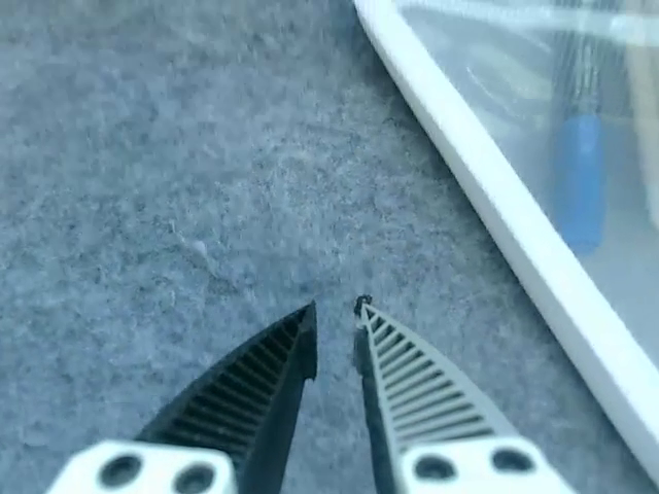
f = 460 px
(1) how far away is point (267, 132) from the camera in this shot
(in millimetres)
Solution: 158 millimetres or so.
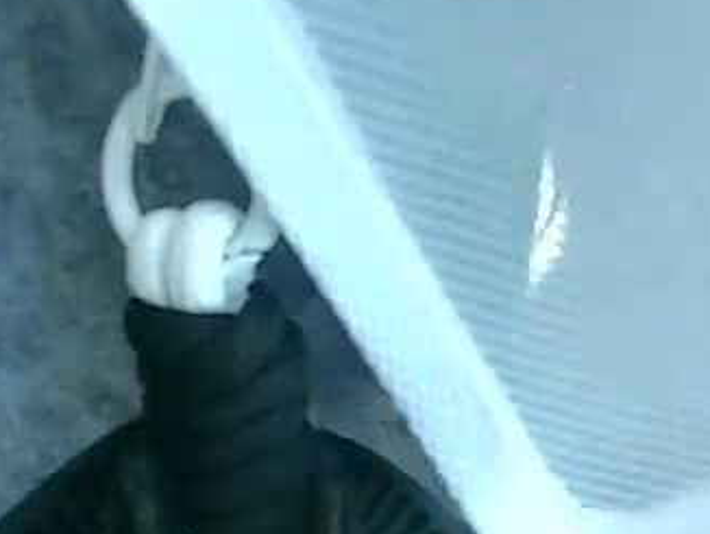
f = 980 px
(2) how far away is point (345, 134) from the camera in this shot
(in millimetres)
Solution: 117 millimetres or so.
